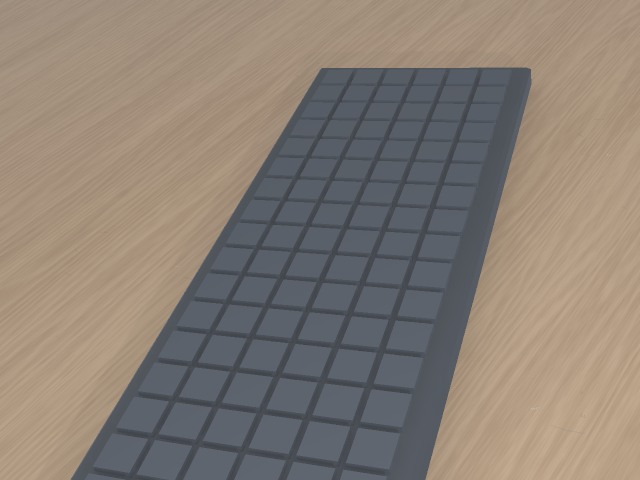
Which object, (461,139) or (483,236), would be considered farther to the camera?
(461,139)

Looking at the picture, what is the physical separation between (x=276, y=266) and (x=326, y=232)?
0.031 meters

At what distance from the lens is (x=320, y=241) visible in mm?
426

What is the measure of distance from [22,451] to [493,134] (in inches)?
10.87

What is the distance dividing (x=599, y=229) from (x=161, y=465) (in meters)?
0.226

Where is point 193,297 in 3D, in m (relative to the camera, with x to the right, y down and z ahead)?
(-0.058, 0.026, 0.414)

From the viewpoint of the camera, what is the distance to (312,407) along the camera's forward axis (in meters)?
0.350

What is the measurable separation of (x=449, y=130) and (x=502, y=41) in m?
0.133

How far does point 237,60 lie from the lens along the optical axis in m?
0.628

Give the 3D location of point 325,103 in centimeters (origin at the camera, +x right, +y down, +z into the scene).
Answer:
(0.3, -7.9, 52.6)

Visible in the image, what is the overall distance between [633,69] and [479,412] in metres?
0.271

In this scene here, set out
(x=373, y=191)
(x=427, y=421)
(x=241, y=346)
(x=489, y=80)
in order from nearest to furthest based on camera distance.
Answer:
1. (x=427, y=421)
2. (x=241, y=346)
3. (x=373, y=191)
4. (x=489, y=80)

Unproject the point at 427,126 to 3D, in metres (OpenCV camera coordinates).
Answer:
(0.058, -0.062, 0.493)

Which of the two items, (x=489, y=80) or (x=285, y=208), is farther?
(x=489, y=80)

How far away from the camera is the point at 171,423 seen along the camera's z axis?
0.352m

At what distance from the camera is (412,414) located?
1.113 ft

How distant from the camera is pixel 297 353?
1.215 ft

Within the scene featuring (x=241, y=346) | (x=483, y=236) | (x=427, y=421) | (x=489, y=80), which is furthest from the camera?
(x=489, y=80)

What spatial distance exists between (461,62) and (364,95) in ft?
0.272

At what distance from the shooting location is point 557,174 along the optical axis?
1.519 ft

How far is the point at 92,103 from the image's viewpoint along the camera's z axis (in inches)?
24.19

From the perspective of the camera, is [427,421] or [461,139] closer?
[427,421]

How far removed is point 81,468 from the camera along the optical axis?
1.137 feet
